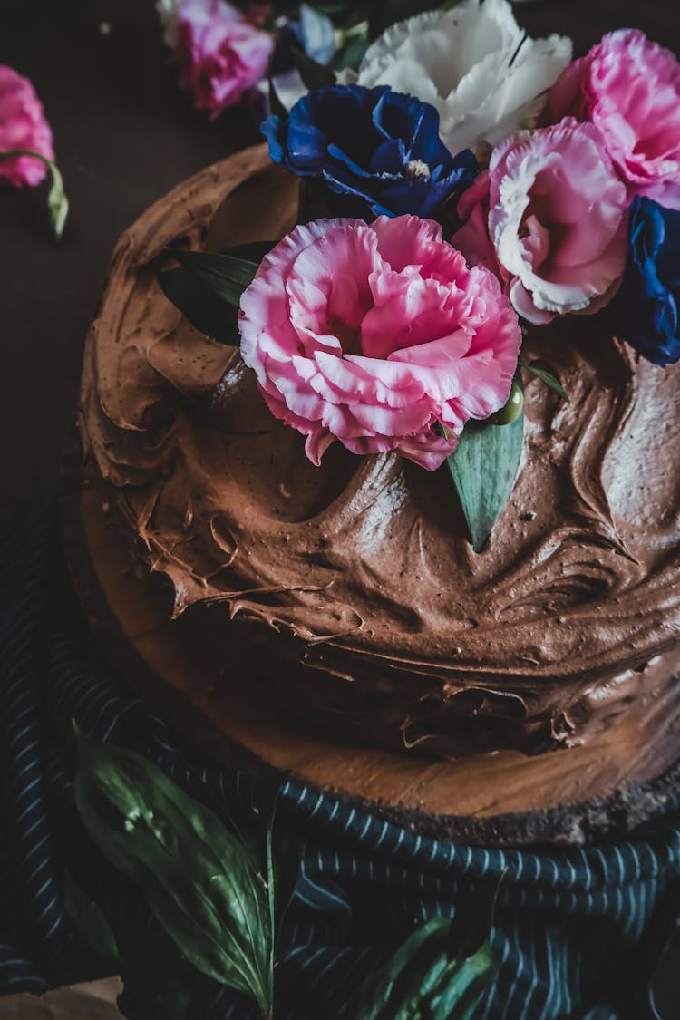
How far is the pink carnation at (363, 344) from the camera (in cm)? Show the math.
Opposite edges: (240, 344), (520, 344)
Actual size ≈ 7.3 cm
Size in pixels = 520 − 240 = 280 px
Focal length ≈ 1550 px
Depth = focal length × actual size / size in pixels = 1550 × 7.3 / 280 = 40.4 cm
